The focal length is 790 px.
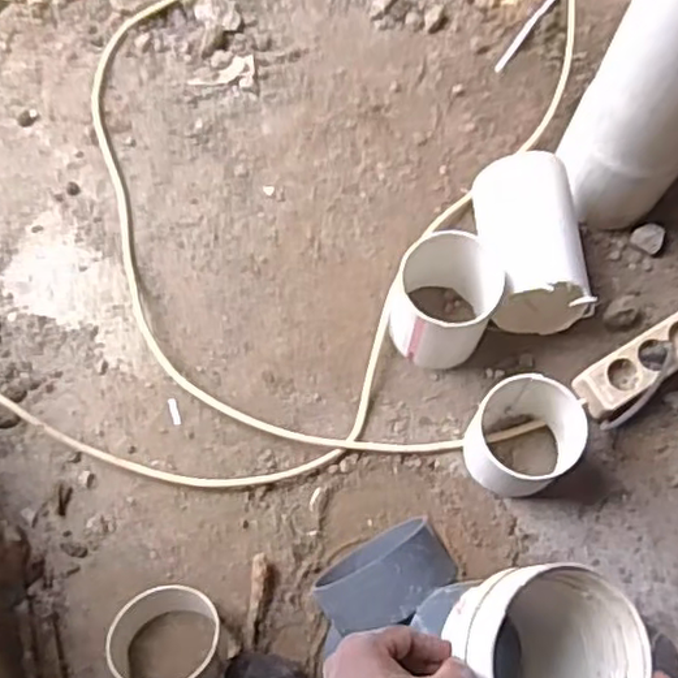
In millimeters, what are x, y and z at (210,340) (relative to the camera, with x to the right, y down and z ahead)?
(-160, 10, 985)

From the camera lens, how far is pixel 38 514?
2.850 feet

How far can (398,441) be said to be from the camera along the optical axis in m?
0.921

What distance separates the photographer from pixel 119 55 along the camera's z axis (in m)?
1.203

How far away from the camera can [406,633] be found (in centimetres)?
50.1

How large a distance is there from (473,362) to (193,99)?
1.788ft

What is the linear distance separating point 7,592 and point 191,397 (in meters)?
0.307

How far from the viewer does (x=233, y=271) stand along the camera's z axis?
1.034 meters

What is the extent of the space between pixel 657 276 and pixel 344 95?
492 millimetres

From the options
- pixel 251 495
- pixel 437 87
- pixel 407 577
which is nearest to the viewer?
pixel 407 577

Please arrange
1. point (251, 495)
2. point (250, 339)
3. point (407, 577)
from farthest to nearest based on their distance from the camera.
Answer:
point (250, 339)
point (251, 495)
point (407, 577)

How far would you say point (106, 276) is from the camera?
103.1cm

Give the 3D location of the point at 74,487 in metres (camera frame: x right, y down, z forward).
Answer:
(-0.306, 0.176, 0.883)

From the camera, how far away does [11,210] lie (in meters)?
1.075

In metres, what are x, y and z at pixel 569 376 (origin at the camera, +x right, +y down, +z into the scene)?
(0.279, 0.055, 0.973)

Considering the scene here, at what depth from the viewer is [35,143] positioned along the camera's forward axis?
1.123 m

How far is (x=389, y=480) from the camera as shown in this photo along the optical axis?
2.947 ft

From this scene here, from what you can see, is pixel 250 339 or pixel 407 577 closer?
pixel 407 577

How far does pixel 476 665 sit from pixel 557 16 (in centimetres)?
101.2

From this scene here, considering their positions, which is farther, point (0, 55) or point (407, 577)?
point (0, 55)

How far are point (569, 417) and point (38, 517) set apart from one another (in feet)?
1.980

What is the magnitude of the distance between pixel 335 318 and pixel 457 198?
0.242 meters

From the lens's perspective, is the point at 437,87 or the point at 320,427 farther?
the point at 437,87
